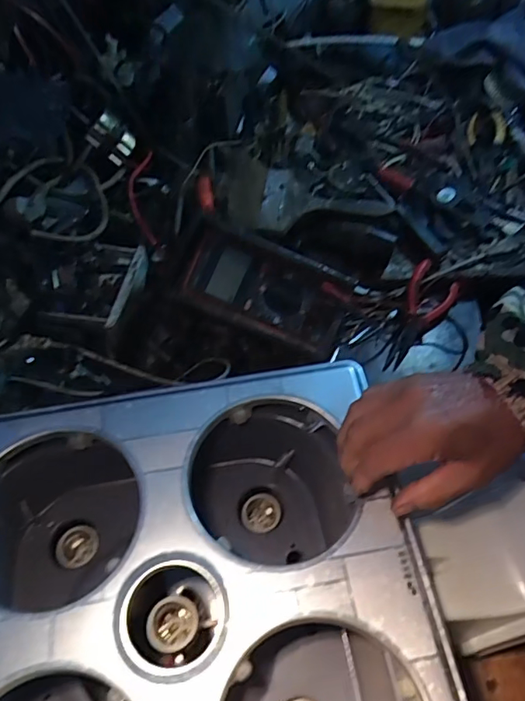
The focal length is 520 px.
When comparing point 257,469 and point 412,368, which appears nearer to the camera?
point 257,469

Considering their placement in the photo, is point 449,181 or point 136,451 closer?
point 136,451

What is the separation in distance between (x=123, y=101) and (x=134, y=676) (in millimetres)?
723

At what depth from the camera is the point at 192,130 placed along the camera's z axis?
76.6cm

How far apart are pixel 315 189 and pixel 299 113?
0.192 metres

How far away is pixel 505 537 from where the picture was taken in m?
0.416

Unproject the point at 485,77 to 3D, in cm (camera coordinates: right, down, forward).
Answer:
(35.2, -43.0, 82.2)

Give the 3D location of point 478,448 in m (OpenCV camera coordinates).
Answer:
(0.143, 0.065, 0.346)

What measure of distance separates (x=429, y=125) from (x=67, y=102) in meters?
0.550

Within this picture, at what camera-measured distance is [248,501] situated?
0.502 m

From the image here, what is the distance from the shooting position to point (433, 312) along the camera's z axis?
2.174 ft

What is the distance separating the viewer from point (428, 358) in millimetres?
640

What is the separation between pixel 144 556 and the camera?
1.221ft

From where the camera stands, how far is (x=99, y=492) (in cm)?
48.7

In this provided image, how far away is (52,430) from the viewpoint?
0.432m

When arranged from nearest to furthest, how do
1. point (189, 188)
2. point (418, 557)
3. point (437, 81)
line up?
point (418, 557)
point (189, 188)
point (437, 81)

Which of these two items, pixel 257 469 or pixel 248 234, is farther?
pixel 248 234

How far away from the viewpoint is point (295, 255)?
1.961 ft

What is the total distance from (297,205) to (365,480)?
1.267 ft

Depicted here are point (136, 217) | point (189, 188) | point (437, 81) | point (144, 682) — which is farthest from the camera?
point (437, 81)

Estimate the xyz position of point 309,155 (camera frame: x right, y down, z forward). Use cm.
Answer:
(7.2, -29.9, 80.2)

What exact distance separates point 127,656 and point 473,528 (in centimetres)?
28.1

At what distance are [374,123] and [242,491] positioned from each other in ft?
2.128
